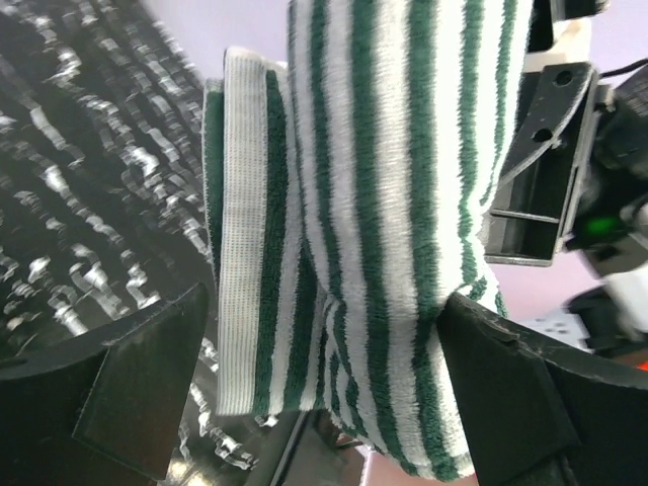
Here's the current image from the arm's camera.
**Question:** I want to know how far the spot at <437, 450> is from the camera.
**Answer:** About 13.9 centimeters

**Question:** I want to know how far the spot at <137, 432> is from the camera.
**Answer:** About 9.4 centimeters

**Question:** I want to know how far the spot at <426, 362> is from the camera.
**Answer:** About 13.2 centimeters

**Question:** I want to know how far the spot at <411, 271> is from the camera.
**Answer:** About 11.8 centimeters

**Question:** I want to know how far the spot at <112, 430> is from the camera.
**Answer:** About 8.4 centimeters

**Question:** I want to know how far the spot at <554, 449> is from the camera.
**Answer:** About 7.3 centimeters

